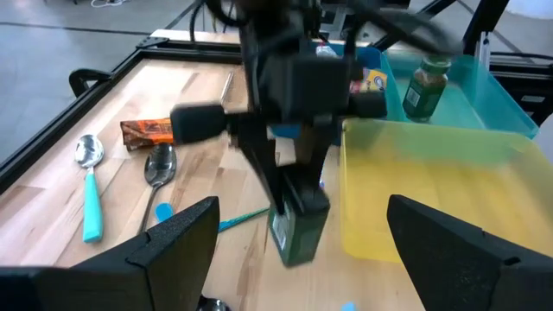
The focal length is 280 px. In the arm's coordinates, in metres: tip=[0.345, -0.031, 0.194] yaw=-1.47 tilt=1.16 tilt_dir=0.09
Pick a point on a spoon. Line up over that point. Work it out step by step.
Spoon: pixel (89, 154)
Spot straight below the gripper: below the picture
Gap right in the picture ~ -0.287 m
Gap up in the picture ~ 0.231 m
Picture right, in the arm's axes = (cos(yaw), sin(yaw)) = (cos(-1.47), sin(-1.47)) = (0.101, -0.995)
Picture up, in the arm's axes = (-sin(yaw), cos(yaw)) = (0.995, 0.101)
Move = gap right * picture right + gap up * picture up = -0.287 * (0.101, -0.995) + 0.231 * (0.995, 0.101) = (0.201, 0.309) m
New position = tip + move = (0.345, -0.031) + (0.201, 0.309) = (0.546, 0.278) m
Length of the move = sqrt(0.201**2 + 0.309**2) = 0.369 m
Already lined up (within 0.02 m)? 0.369 >= 0.02, so no
